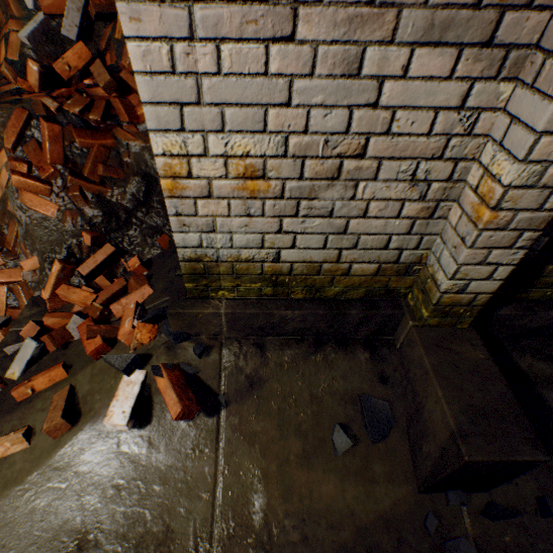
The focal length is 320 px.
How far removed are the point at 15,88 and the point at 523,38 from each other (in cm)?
336

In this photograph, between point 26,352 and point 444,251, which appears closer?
point 444,251

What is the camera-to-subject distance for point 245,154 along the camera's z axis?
4.32 feet

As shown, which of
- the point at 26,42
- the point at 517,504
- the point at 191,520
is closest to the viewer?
the point at 191,520

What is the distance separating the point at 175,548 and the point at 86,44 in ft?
12.9

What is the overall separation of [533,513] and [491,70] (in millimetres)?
2039

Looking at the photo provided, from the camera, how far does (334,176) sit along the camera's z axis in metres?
1.40

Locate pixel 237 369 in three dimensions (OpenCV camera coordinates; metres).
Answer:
(-0.23, 0.55, 1.86)

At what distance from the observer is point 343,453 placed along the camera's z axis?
1736 mm

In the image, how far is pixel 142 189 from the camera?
2.65 metres

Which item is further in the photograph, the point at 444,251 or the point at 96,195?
the point at 96,195

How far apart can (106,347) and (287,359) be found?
1.17 metres

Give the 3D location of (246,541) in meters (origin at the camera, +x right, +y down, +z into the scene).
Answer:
(-0.15, 1.28, 1.48)

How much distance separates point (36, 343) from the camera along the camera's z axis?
206cm

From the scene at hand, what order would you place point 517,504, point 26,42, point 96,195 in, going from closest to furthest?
point 517,504 → point 96,195 → point 26,42

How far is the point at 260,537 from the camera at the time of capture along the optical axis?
149 centimetres

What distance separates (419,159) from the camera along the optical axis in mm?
1366

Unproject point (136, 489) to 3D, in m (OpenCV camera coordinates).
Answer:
(-0.72, 1.11, 1.58)

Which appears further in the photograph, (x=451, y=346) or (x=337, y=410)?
(x=337, y=410)

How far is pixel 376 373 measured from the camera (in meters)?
1.91

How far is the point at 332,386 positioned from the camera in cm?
187

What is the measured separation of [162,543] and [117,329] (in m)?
1.26

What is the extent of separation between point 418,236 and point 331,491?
4.52 ft
